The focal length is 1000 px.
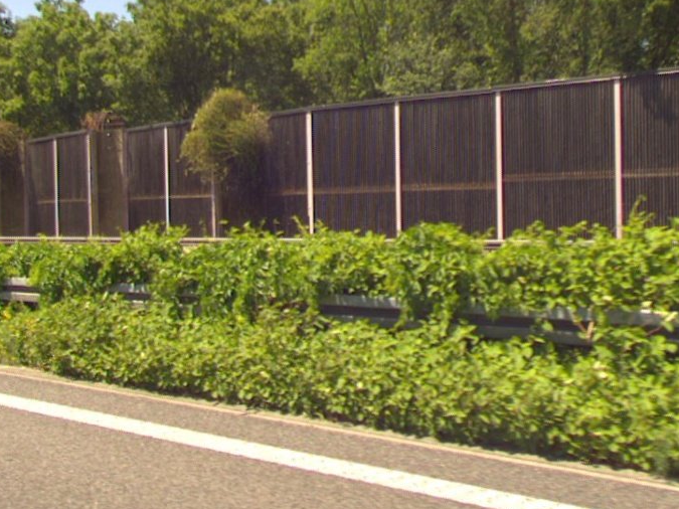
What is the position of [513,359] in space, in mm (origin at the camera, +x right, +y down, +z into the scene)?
(1287, 751, 7482)

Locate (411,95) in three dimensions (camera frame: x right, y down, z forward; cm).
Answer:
(251, -542, 3493)

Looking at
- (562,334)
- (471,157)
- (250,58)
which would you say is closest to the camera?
(562,334)

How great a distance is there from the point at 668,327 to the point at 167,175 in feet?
119

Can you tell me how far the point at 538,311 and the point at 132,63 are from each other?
122ft

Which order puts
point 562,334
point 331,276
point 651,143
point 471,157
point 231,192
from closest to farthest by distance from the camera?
point 562,334 < point 331,276 < point 651,143 < point 471,157 < point 231,192

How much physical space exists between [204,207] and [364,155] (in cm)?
780

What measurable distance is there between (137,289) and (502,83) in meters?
25.2

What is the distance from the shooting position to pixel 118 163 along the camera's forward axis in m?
45.1

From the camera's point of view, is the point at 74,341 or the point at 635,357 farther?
the point at 74,341

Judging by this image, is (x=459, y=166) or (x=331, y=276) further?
(x=459, y=166)

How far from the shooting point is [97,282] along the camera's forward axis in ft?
37.3

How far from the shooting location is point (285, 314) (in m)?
9.60

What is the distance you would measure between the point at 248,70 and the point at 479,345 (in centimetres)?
3500

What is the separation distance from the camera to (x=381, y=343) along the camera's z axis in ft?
27.8

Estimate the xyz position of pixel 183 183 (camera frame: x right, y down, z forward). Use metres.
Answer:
(-6.38, -2.81, 40.82)

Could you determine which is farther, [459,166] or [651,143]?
[459,166]

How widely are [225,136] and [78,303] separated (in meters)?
27.3

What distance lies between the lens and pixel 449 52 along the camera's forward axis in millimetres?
37385

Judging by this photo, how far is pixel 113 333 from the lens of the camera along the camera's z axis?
946 cm

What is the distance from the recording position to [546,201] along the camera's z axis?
30481mm

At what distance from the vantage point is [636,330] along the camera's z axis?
719 cm

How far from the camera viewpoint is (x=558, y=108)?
3002cm
